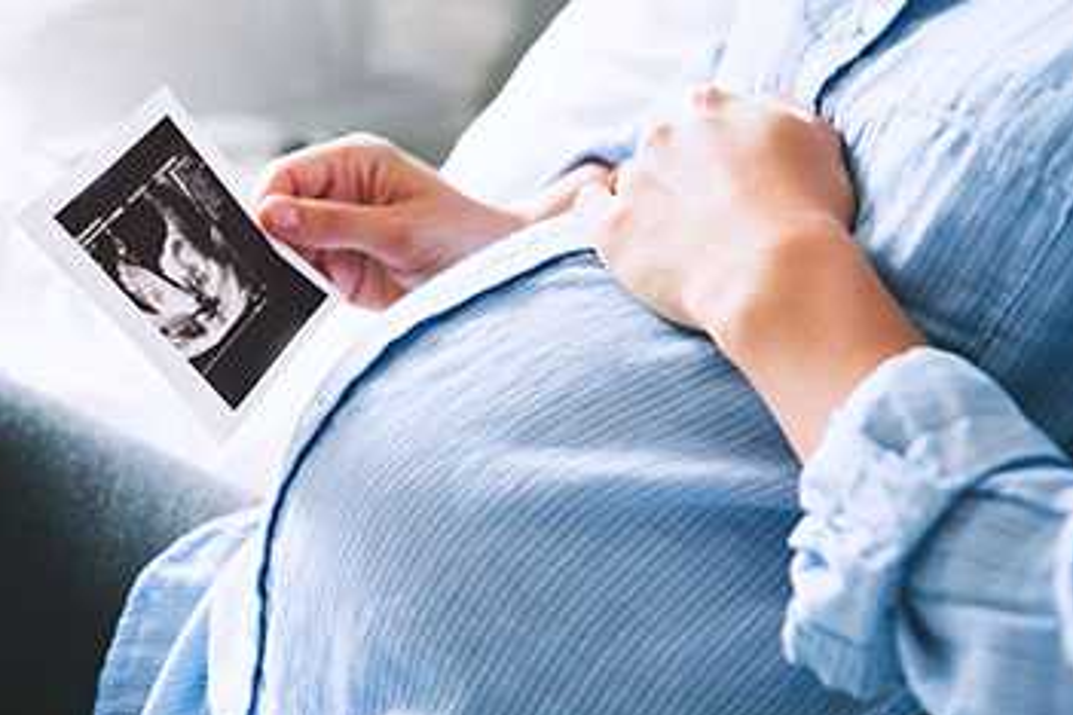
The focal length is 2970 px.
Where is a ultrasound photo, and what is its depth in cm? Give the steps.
Pixel: (184, 261)
Endpoints: (102, 163), (273, 362)
Size in the image = √((273 - 102)² + (362 - 163)²) = 262 px
Actual size ≈ 9.5 cm
Distance from the camera = focal length × actual size / size in the image = 2970 × 9.5 / 262 = 107.7 cm
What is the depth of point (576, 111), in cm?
139.9
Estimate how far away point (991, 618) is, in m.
0.833
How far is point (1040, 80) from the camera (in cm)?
92.9
